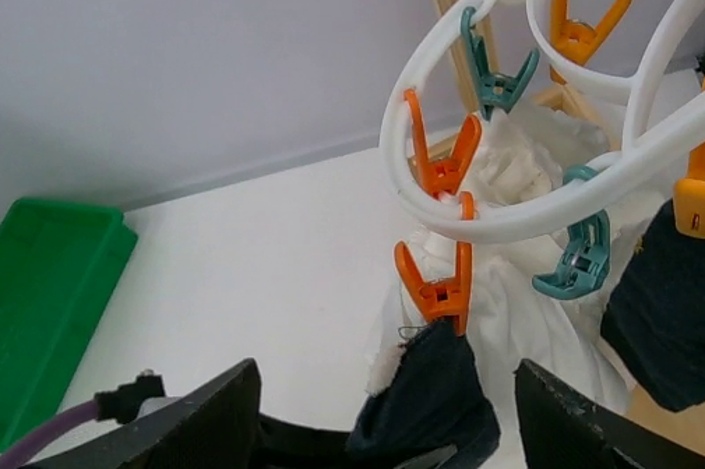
Query: In the camera view, which side of the teal clip seen at (497, 90), right or left, faces toward the gripper?
Result: Left.
Query: In photo terms, if a rope tied to the teal clip seen at (497, 90) is pulled rightwards, does the teal clip seen at (497, 90) move toward the centre or away from the centre?
Result: Away from the centre.
